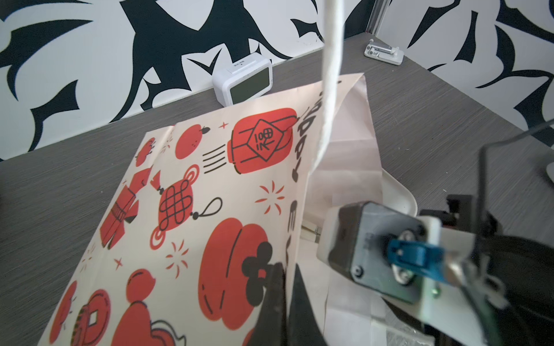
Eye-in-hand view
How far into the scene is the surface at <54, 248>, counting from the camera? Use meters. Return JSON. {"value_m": 0.288}
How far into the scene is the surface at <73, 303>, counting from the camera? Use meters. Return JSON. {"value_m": 0.188}
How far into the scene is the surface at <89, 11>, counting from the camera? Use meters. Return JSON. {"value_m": 0.323}
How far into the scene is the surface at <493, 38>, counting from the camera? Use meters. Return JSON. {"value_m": 0.476}
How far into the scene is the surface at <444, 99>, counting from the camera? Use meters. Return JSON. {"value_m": 0.500}
